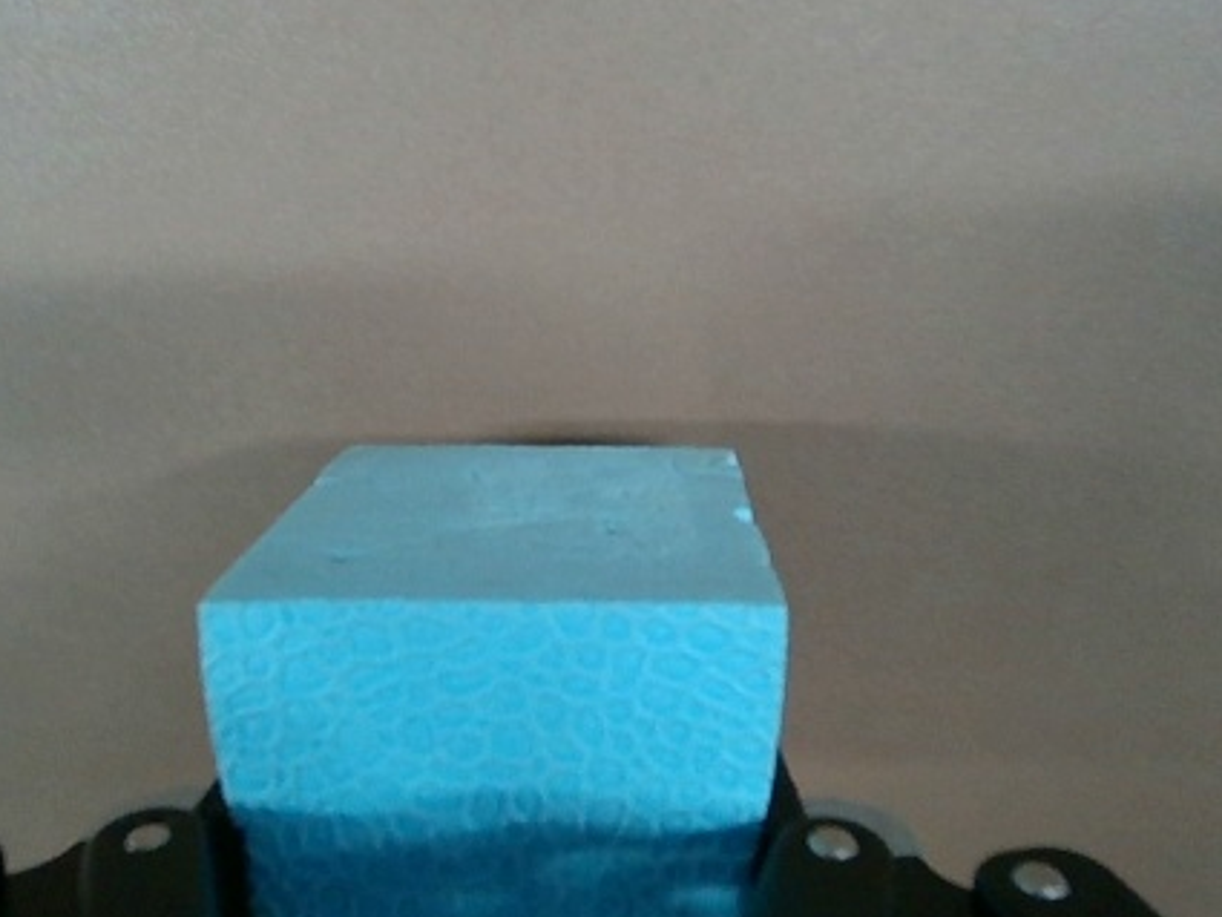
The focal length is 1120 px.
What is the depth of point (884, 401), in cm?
19.6
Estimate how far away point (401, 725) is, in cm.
11.5
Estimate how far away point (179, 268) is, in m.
0.196
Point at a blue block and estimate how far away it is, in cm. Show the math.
Position in the image: (498, 662)
Opposite edges: (214, 737), (777, 737)
Apparent size = 777 − 214 = 563 px
True size ≈ 5.9 cm
Depth = focal length × true size ÷ apparent size = 1120 × 5.9 ÷ 563 = 11.7 cm
